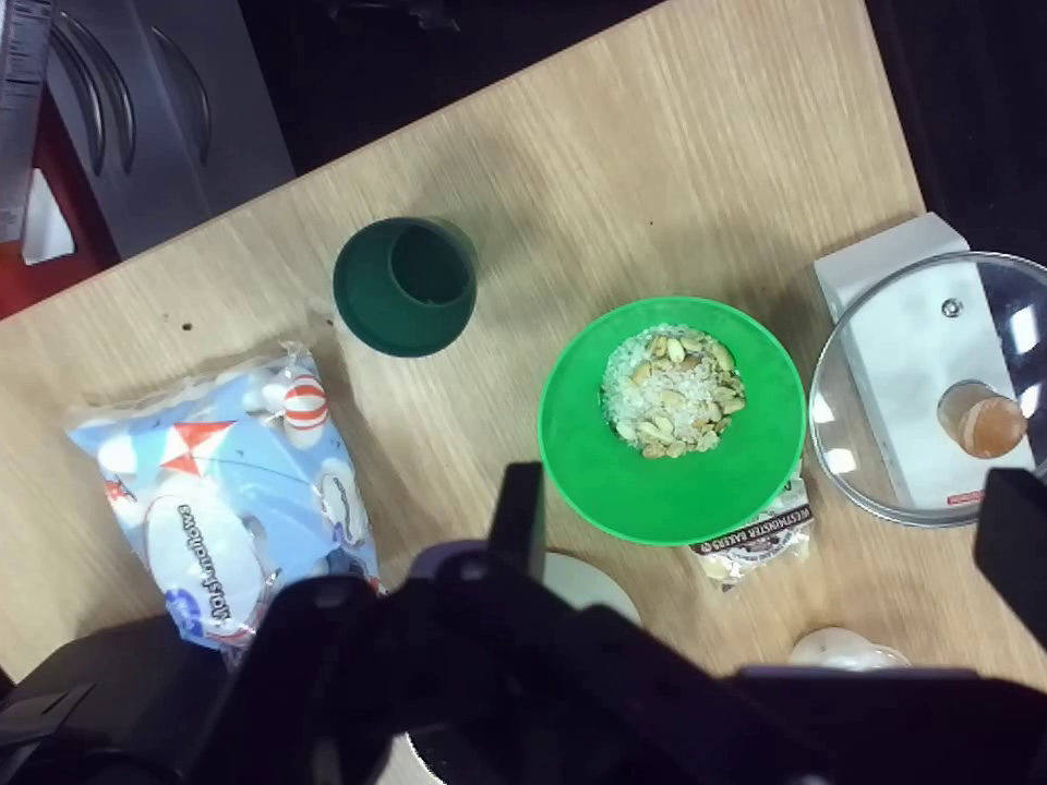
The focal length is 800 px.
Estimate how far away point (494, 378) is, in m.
0.53
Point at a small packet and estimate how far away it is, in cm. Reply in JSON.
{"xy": [767, 535], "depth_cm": 55.2}
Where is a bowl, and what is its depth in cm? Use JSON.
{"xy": [672, 508], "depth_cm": 51.2}
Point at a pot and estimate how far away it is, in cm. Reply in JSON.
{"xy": [588, 583], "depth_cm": 56.6}
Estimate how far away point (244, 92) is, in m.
1.02
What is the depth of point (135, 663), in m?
0.51
